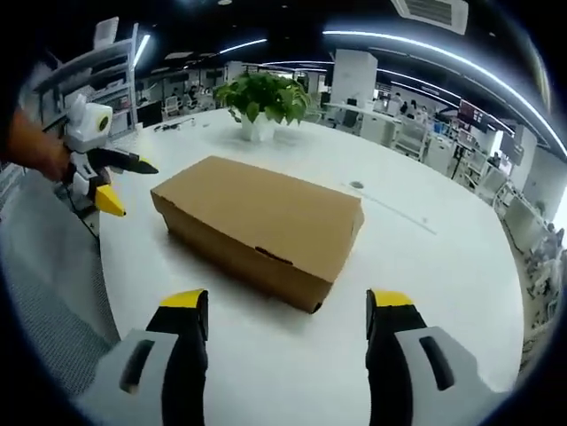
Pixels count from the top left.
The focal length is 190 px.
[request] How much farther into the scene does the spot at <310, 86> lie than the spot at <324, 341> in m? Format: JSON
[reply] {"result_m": 4.97}
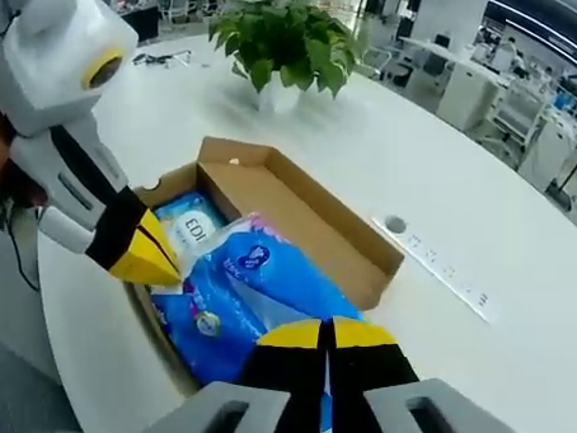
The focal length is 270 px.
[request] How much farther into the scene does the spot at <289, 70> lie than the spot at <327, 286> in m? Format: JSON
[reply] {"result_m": 0.38}
